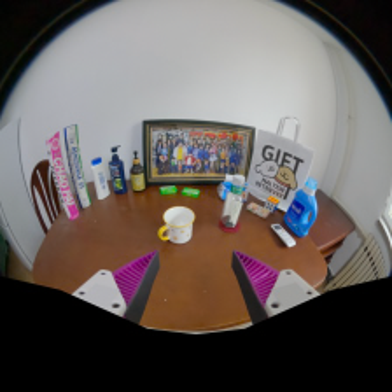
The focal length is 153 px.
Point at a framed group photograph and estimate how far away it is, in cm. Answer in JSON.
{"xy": [198, 151], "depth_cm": 77.1}
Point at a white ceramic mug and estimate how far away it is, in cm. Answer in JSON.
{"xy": [177, 224], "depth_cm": 43.3}
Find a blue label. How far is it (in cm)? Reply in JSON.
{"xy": [301, 212], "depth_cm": 51.3}
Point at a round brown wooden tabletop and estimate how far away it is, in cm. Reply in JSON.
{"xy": [176, 263], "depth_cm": 41.9}
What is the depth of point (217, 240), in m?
0.511
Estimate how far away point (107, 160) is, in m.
0.754
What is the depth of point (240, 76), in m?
0.621
